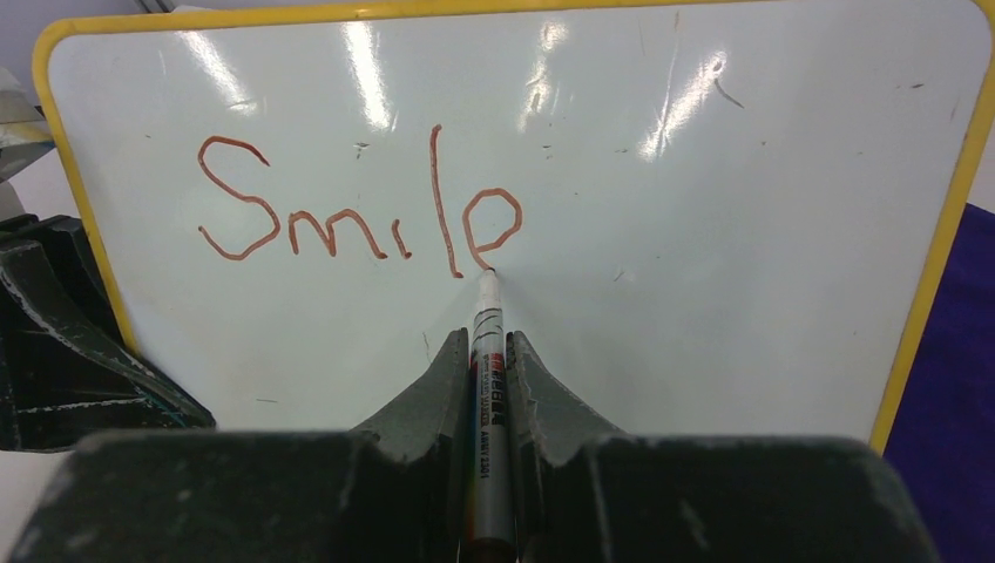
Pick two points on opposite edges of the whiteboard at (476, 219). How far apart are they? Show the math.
Real size ~ 35.4 cm
Edges: (85, 219), (956, 219)
Apparent size = 956 - 85 = 871 px
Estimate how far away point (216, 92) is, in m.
0.201
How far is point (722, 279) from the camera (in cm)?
19.5
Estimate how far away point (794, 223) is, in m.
0.185
